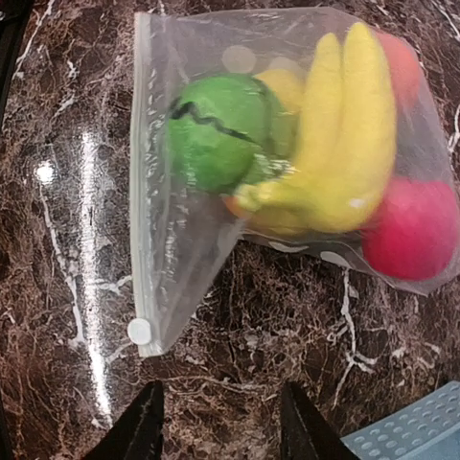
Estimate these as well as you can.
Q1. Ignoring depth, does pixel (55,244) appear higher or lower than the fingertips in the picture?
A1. higher

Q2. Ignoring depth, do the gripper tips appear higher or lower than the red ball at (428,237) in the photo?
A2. lower

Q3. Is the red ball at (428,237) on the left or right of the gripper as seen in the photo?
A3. right

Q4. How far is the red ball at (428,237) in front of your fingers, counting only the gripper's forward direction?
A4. 8.9 cm

